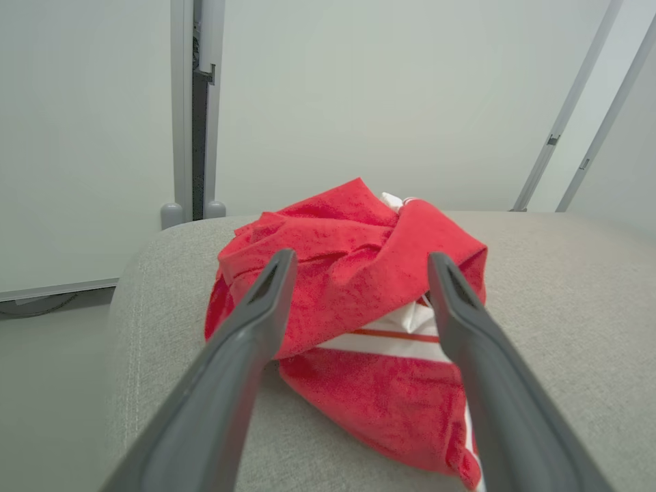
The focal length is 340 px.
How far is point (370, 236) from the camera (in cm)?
17.9
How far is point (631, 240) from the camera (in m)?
0.61
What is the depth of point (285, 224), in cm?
19.2
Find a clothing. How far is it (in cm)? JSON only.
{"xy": [339, 225], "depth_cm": 18.6}
